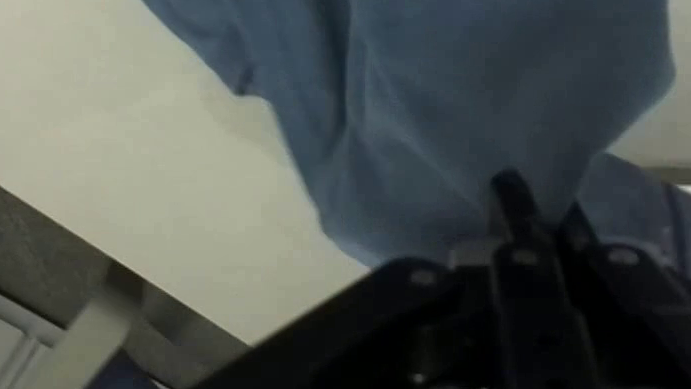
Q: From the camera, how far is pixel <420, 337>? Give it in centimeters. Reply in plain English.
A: Maybe 11.8 cm.
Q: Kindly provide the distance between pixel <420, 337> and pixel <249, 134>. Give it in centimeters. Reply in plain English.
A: Close to 29.9 cm.
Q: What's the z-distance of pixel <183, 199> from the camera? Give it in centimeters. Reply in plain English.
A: Estimated at 44.4 cm.
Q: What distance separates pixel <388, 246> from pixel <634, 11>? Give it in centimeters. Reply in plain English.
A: Straight line: 8.9 cm.
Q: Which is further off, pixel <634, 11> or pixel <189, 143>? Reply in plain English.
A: That's pixel <189, 143>.
